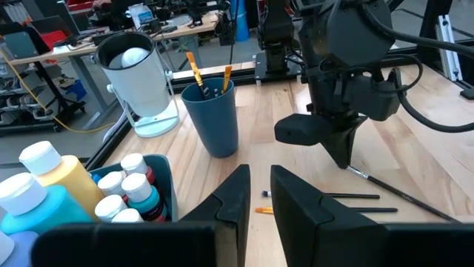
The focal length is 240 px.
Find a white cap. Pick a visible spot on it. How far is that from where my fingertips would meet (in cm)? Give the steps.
Where the fingertips would meet: pixel (261, 177), depth ~ 11.0 cm
White cap: pixel (24, 193), depth ~ 18.8 cm
Ahead = object depth - fingertip depth = 18.8 - 11.0 = 7.8 cm
Right of the fingertips ~ -18.0 cm
Down from the fingertips ~ 2.7 cm
Total distance = sqrt(ahead**2 + right**2 + down**2) = sqrt(7.8**2 + (-18.0)**2 + 2.7**2) = 19.8 cm
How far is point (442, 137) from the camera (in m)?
0.38
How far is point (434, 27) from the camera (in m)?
0.54
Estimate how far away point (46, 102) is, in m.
2.38
